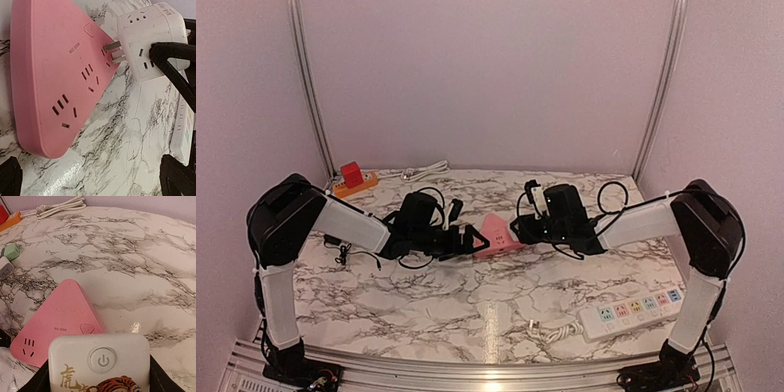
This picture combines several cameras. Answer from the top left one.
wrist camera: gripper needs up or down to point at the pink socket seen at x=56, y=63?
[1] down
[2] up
2
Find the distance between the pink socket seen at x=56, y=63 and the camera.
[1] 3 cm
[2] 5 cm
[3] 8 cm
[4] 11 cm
4
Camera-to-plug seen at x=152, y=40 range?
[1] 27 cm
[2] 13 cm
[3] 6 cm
2
